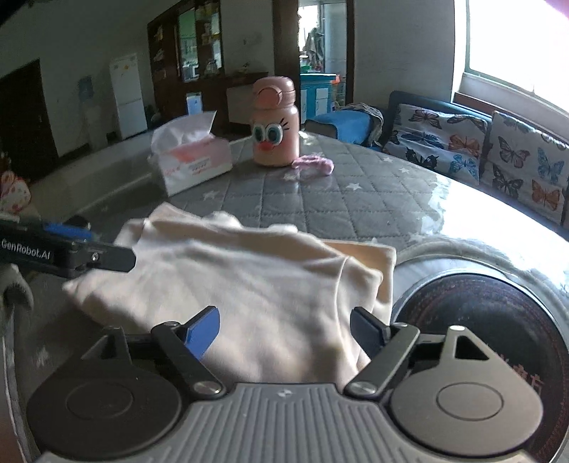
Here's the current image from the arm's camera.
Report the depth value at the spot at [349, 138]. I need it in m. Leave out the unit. 1.31
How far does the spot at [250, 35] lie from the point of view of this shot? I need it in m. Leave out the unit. 2.01
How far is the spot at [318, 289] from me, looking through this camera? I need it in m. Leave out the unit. 0.20
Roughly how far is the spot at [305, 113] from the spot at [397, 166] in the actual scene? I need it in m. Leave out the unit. 2.86
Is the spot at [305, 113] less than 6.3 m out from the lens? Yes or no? yes
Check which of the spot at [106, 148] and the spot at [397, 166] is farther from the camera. spot at [106, 148]
